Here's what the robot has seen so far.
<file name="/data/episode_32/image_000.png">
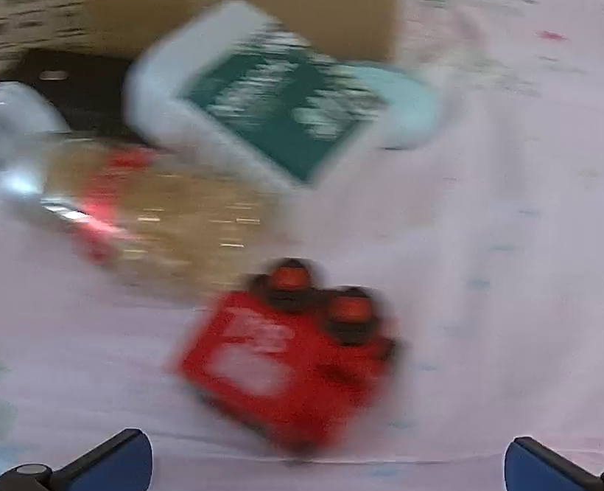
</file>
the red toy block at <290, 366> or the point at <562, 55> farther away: point at <562, 55>
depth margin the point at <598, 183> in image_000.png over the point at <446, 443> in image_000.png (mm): 73
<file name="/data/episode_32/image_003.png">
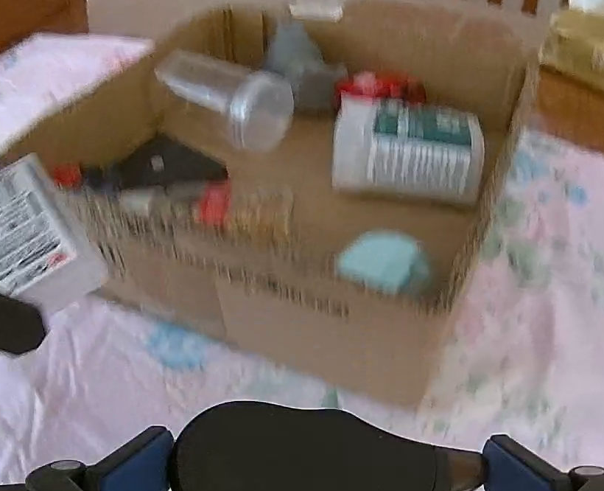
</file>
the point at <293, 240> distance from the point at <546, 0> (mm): 1104
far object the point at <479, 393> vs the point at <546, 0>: point at <546, 0>
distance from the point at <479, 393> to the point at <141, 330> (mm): 175
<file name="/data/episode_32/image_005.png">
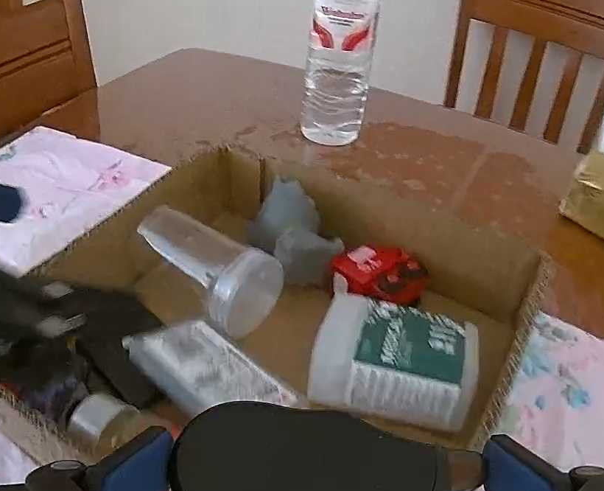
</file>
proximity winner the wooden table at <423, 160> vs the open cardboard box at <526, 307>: open cardboard box
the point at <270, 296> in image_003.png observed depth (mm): 222
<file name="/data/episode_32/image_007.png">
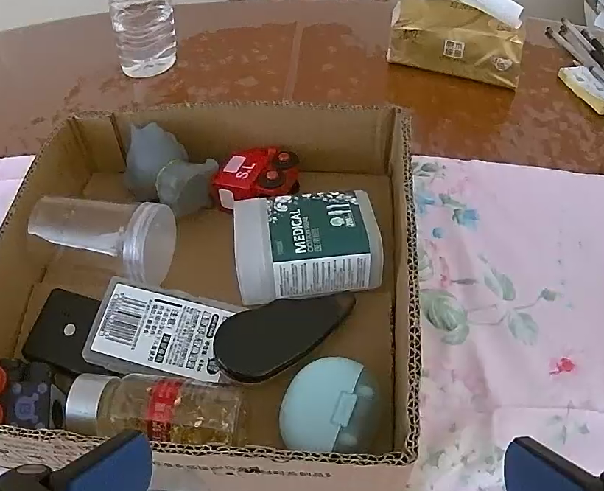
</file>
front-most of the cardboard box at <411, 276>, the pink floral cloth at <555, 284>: cardboard box
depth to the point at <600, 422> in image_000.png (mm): 154
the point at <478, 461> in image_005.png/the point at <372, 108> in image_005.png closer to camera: point at <478, 461> in image_005.png
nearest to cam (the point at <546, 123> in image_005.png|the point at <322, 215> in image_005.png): point at <322, 215> in image_005.png
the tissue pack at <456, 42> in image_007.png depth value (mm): 485
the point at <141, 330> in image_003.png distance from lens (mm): 278
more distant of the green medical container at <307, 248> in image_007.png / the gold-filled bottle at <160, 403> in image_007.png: green medical container
